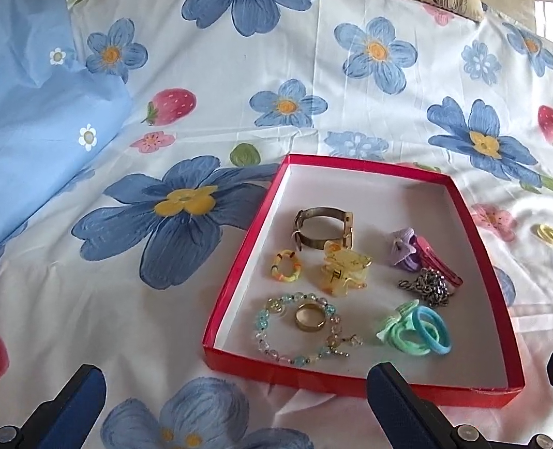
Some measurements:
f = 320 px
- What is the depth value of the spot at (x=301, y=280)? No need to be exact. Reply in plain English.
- Somewhere near 26 cm.
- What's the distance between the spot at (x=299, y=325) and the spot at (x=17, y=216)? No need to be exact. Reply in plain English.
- It's about 42 cm.
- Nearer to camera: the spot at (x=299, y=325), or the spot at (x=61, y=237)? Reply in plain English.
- The spot at (x=299, y=325), I think.
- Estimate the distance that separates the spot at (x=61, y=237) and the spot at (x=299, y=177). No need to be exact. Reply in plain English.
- Roughly 31 cm.
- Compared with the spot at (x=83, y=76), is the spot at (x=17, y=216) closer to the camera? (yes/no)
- yes
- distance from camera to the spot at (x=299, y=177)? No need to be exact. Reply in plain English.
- Its depth is about 40 cm.
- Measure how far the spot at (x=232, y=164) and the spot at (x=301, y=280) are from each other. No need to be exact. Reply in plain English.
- Best guess: 29 cm.
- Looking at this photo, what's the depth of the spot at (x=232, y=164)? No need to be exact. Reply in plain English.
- About 49 cm.
